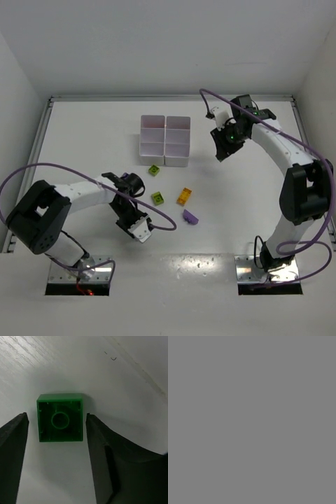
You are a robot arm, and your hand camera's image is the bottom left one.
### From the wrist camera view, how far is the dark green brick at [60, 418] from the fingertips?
That's about 0.5cm.

